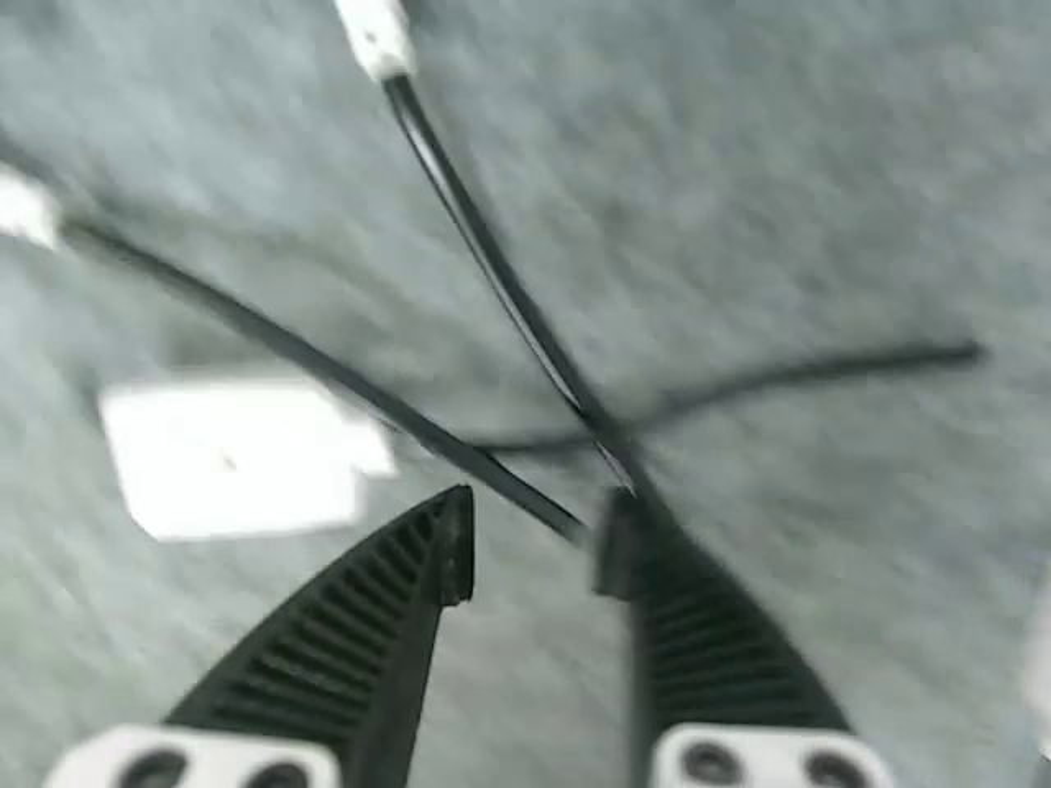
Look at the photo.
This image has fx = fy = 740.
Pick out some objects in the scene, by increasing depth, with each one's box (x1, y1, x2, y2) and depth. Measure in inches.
white plastic connector: [100, 371, 396, 540], 6.1 in
black cable: [383, 76, 645, 488], 6.2 in
white plastic connector: [0, 164, 61, 248], 6.2 in
black cable: [465, 340, 985, 456], 6.5 in
black cable: [62, 220, 586, 543], 6.8 in

